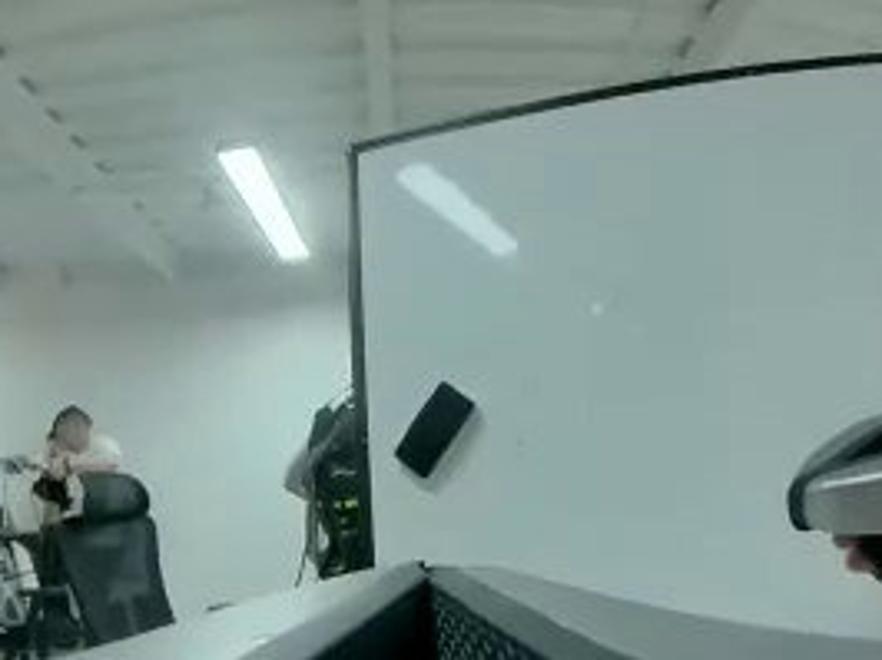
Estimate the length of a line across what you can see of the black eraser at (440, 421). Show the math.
True span ≈ 10.8 cm
Edges: (409, 468), (459, 394)
Span in the image = √((459 − 409)² + (468 − 394)²) = 89 px
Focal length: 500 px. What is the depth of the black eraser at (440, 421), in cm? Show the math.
Distance = focal length × true span ÷ span in the image = 500 × 10.8 ÷ 89 = 60.7 cm
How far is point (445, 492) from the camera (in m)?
0.587
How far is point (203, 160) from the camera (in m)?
2.757
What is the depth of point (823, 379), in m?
0.503
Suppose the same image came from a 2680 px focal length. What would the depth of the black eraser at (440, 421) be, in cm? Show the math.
Distance = focal length × true span ÷ span in the image = 2680 × 10.8 ÷ 89 = 325.2 cm
